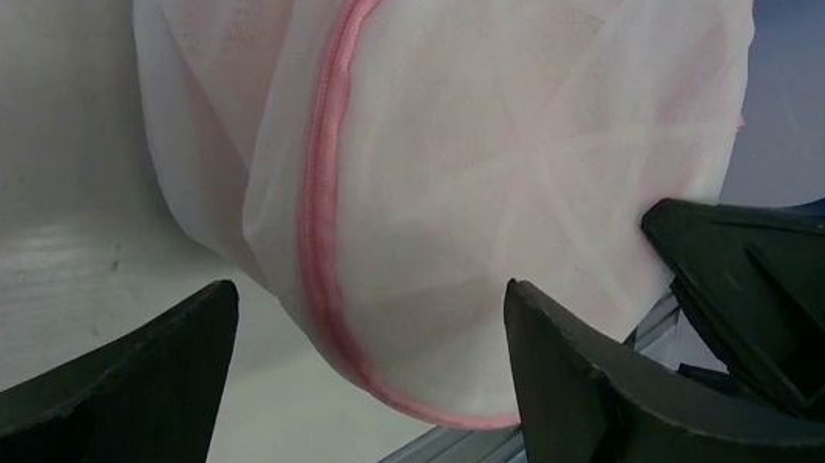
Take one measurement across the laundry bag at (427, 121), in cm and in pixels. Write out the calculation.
Physical size ≈ 18.1 cm
Edge pixels: (147, 121), (737, 121)
Size in the image = 737 - 147 = 590 px
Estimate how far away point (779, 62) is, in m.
0.68
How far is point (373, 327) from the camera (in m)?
0.13
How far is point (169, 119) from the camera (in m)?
0.17
